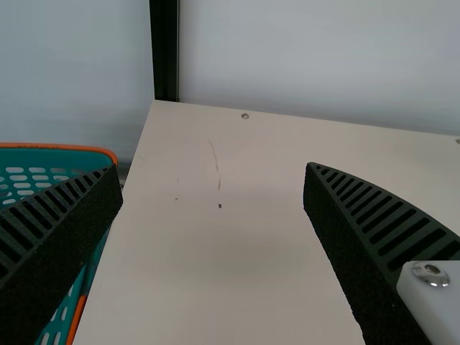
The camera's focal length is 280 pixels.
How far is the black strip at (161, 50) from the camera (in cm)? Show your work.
Actual span ≈ 4.0 cm
Edge pixels: (152, 50), (177, 50)
Apparent span = 177 − 152 = 25 px
Depth = focal length × actual span / apparent span = 280 × 4.0 / 25 = 44.8 cm
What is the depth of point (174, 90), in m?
0.511
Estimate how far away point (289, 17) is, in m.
0.456
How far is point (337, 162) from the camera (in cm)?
46.7
